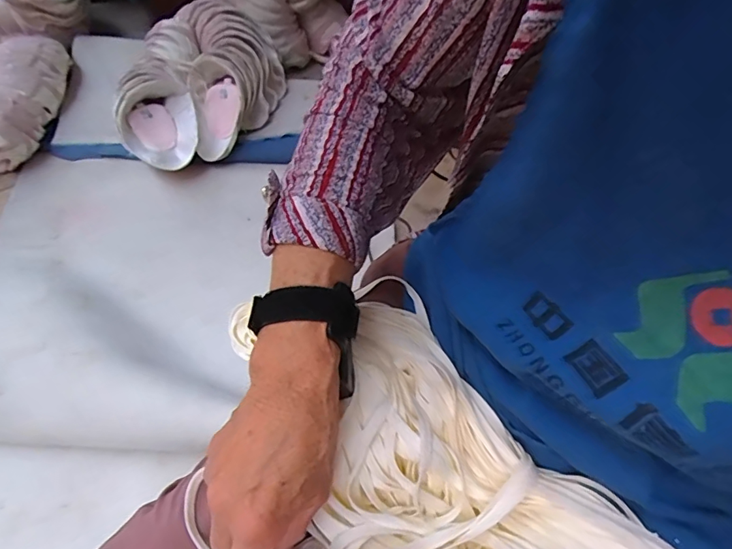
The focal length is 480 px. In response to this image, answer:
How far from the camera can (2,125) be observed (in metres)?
0.986

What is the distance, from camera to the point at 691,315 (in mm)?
228

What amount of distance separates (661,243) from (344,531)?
24.3 centimetres

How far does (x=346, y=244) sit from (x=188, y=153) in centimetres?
82.6

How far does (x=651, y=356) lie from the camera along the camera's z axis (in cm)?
24.4

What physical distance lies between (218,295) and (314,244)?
618 mm

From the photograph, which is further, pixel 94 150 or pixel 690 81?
pixel 94 150

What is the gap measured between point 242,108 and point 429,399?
89.3 centimetres

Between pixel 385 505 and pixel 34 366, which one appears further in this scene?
pixel 34 366

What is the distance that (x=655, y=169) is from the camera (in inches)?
8.16

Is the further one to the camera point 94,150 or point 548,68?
point 94,150

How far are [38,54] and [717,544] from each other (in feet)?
4.768

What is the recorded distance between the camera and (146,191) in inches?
39.85

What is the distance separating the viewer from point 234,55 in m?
1.059

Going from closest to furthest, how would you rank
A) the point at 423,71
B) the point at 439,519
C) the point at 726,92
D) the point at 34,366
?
the point at 726,92, the point at 423,71, the point at 439,519, the point at 34,366

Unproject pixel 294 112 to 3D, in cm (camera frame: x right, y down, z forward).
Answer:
(-18.0, -39.8, 116.7)

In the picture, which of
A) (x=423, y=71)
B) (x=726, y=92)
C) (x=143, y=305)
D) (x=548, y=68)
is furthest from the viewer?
(x=143, y=305)

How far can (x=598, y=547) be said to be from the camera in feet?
0.916

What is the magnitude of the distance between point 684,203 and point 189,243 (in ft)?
2.829

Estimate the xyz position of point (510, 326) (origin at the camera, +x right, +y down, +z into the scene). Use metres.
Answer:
(0.088, 0.032, 0.301)

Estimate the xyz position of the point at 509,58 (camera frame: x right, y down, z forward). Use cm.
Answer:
(6.5, -9.8, 22.3)

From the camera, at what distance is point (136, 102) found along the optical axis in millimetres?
1003

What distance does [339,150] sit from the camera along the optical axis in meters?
0.293
